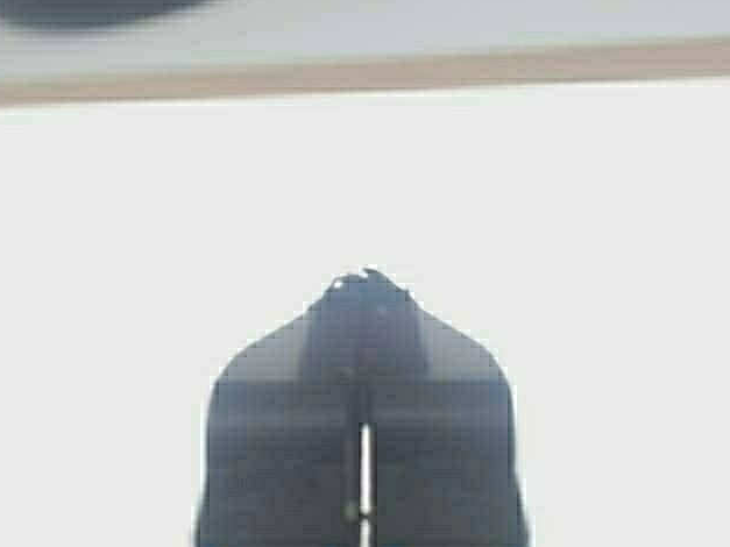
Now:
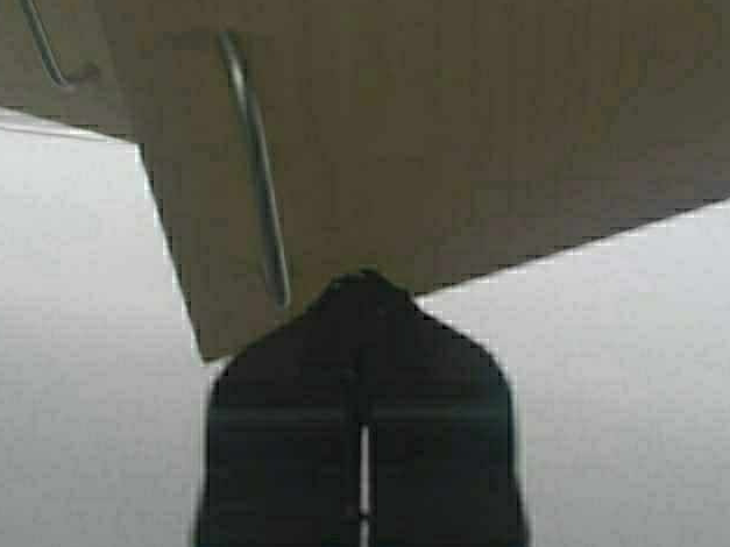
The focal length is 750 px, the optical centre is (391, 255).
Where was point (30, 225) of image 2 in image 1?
out of view
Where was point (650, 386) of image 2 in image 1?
out of view
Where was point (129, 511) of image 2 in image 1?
out of view
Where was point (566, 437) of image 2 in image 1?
out of view
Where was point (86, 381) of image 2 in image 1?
out of view
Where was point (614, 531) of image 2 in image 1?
out of view
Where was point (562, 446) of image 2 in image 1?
out of view
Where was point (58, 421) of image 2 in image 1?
out of view
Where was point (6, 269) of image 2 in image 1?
out of view
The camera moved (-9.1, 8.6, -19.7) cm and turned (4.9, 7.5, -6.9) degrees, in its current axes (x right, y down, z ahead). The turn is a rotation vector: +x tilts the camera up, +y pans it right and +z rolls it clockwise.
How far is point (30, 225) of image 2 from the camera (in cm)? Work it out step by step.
Match in image 1: out of view, so can't triangulate
Depth ~ 77.3 cm
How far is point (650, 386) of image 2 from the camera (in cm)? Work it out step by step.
Match in image 1: out of view, so can't triangulate
Depth ~ 62.2 cm
